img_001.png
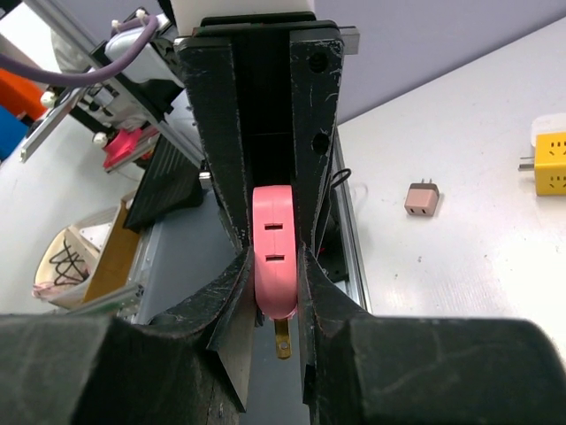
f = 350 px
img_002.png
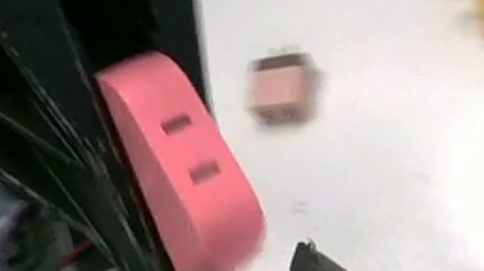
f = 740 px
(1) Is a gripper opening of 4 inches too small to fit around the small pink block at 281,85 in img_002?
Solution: No.
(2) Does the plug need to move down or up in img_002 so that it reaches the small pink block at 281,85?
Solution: Up.
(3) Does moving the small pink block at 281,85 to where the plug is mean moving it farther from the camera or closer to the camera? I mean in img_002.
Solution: Closer.
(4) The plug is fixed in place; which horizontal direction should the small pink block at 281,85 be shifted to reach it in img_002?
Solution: Left.
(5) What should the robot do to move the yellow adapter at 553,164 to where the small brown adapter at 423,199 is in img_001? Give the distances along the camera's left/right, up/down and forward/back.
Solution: Left by 4.6 inches; down by 1.6 inches; forward by 4.3 inches.
